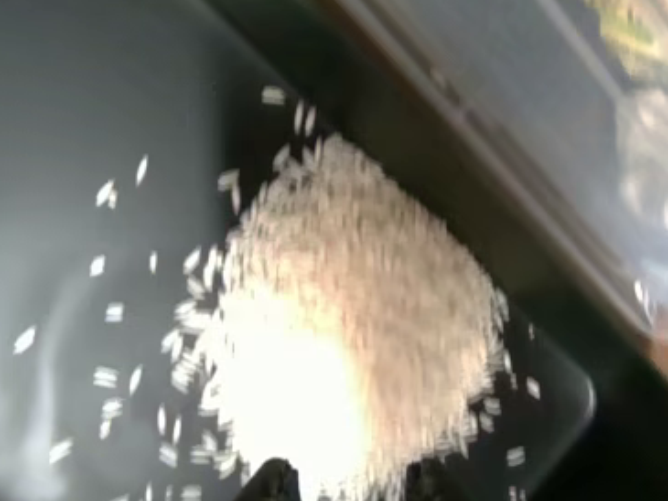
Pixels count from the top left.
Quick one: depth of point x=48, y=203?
Around 16.8 cm.

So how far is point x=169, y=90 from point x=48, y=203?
Around 4.6 cm.

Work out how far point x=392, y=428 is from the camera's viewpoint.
Around 20.2 cm.

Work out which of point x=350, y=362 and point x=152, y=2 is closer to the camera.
Point x=152, y=2.

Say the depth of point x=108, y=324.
Around 17.6 cm.

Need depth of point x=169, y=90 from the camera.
Around 17.1 cm.

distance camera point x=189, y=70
Around 17.1 cm.

